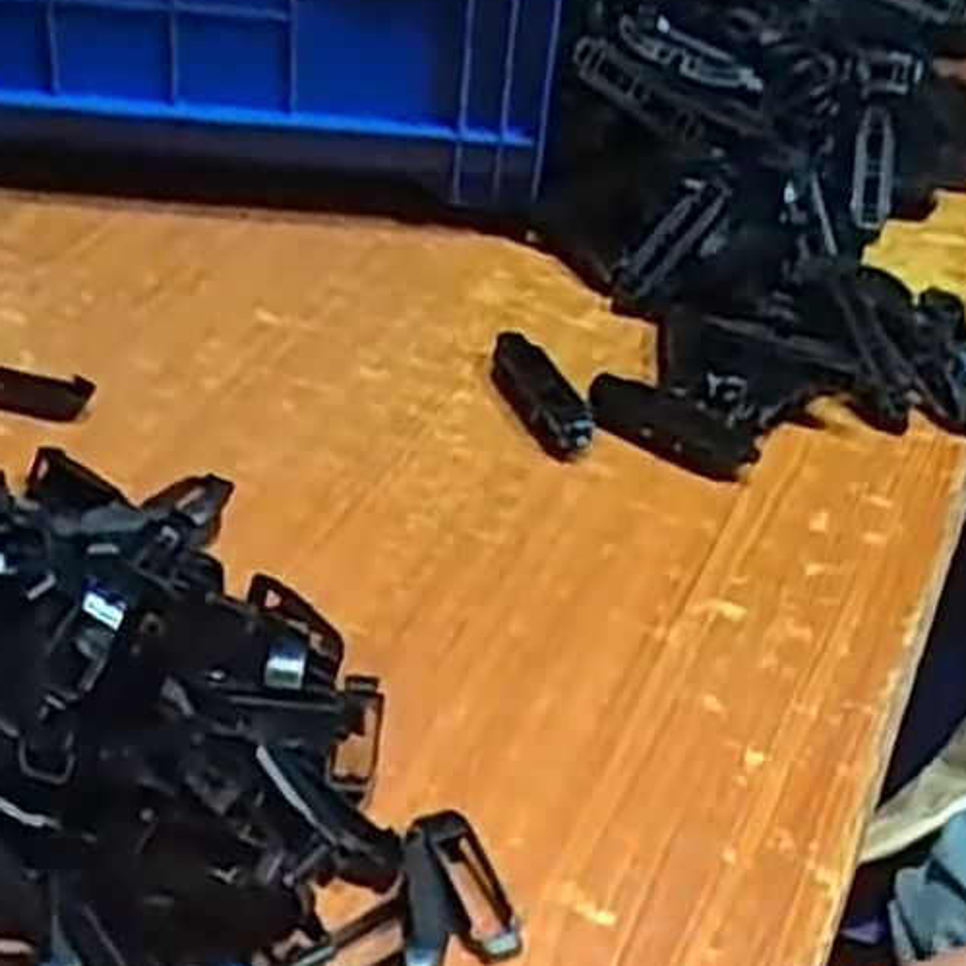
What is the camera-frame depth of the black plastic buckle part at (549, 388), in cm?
67.2
